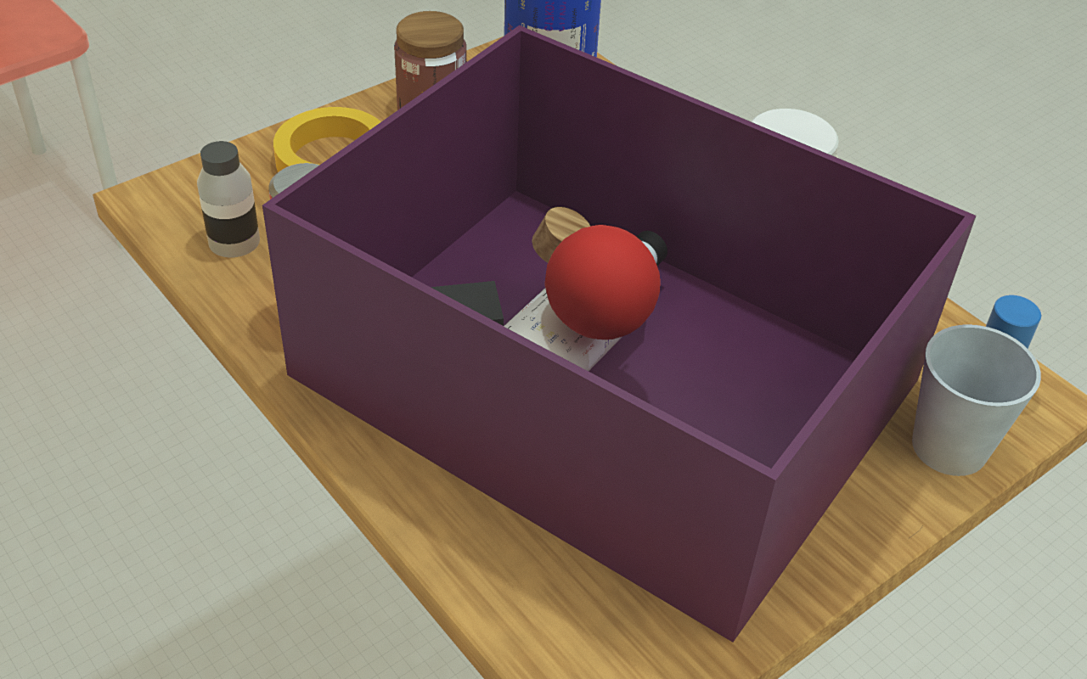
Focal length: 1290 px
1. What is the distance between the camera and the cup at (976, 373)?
964 millimetres
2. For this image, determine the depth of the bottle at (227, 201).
1059 millimetres
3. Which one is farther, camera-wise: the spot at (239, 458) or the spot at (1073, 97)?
the spot at (1073, 97)
